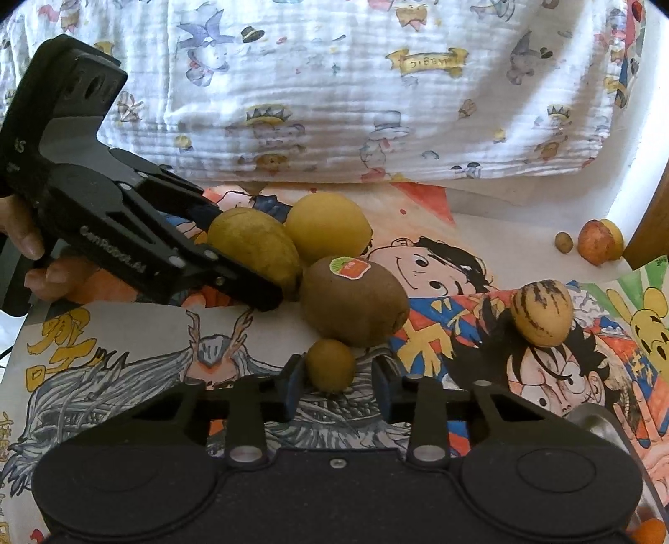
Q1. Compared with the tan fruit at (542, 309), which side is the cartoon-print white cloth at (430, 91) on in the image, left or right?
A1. left

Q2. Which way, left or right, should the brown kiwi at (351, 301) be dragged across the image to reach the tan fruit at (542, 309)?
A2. right

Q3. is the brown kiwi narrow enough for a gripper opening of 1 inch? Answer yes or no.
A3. no

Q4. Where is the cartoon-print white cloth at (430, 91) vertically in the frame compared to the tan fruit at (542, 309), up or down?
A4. up

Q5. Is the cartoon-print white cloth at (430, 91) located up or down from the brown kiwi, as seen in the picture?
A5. up

